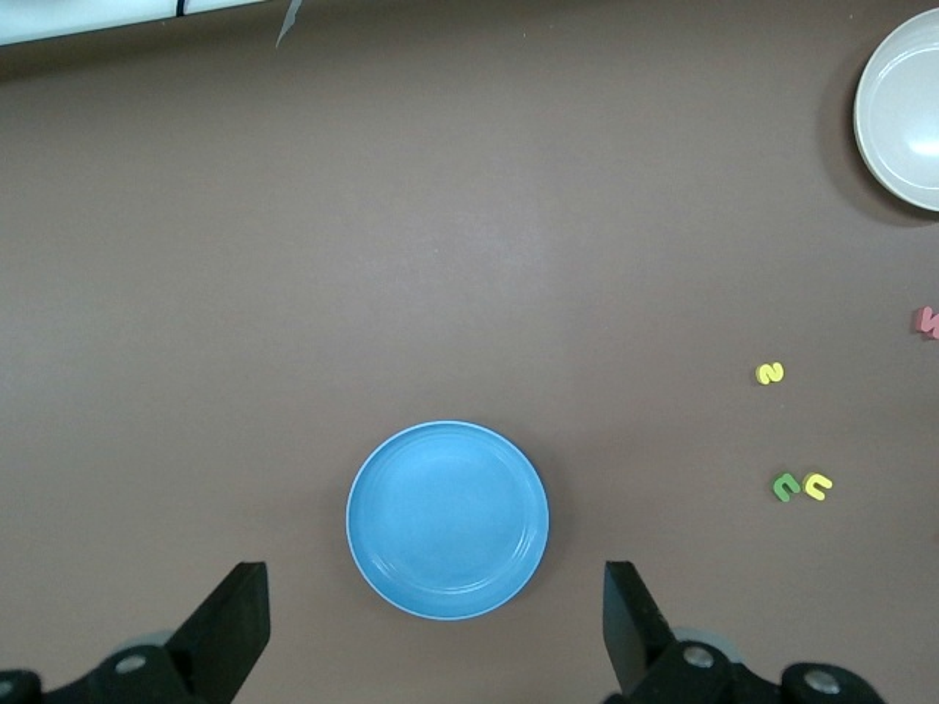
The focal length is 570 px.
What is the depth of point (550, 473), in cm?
57.8
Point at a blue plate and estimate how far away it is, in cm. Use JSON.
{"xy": [448, 502], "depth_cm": 57.1}
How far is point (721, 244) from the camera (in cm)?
57.0
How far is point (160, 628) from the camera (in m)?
0.579
